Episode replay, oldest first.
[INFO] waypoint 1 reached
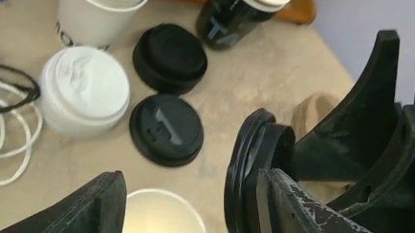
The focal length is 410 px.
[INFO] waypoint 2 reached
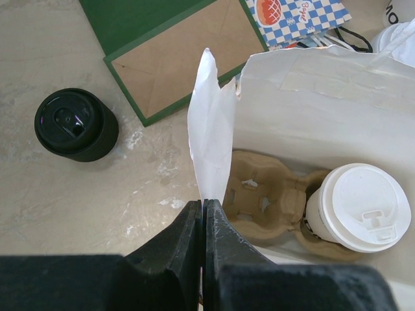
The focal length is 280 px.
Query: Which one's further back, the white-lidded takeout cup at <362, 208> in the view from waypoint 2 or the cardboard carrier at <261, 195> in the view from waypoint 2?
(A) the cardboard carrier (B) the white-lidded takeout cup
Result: (A)
